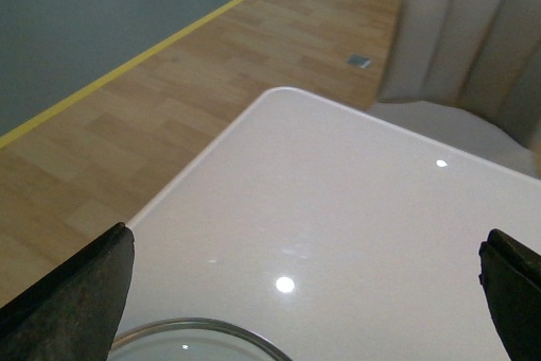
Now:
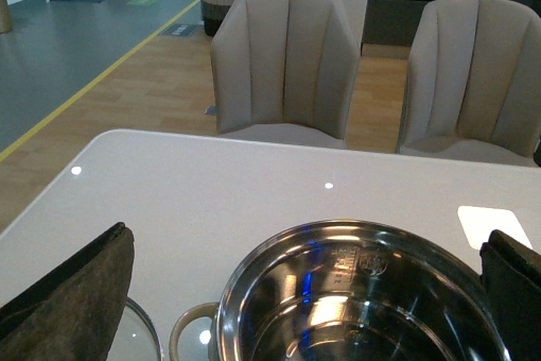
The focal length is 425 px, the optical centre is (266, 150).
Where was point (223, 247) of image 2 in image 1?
[430, 318]
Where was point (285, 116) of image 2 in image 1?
[462, 100]
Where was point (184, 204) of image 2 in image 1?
[374, 225]
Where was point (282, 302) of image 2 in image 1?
out of view
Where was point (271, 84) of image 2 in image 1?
[458, 57]
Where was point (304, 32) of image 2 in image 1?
[530, 2]
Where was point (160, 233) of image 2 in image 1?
[344, 264]
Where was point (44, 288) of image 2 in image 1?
on the gripper
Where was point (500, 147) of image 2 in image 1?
out of view
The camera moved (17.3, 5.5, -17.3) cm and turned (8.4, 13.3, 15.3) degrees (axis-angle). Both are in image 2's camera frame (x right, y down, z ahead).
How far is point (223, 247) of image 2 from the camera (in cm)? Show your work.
Same point in image 1: (430, 318)
Lens distortion: small
Corrected for the turn = (430, 318) rotated by (-8.4, -13.3, -15.3) degrees = (377, 342)
Disparity in x = 377 − 223 = 154 px
Pixels from centre = 377 − 266 = 111 px
Depth = (focal length × move right − pixels from centre × move ahead) ÷ disparity = (425 × 17.3 − 111 × (-17.3)) ÷ 154 = (7352.5 − (-1920.3)) ÷ 154 = 9272.8 ÷ 154 = 60.2 cm
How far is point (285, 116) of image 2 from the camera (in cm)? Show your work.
Same point in image 1: (462, 100)
Lens distortion: small
Corrected for the turn = (462, 100) rotated by (-8.4, -13.3, -15.3) degrees = (341, 130)
Disparity in x = 341 − 285 = 56 px
Pixels from centre = 341 − 266 = 75 px
Depth = (focal length × move right − pixels from centre × move ahead) ÷ disparity = (425 × 17.3 − 75 × (-17.3)) ÷ 56 = (7352.5 − (-1297.5)) ÷ 56 = 8650 ÷ 56 = 154.5 cm
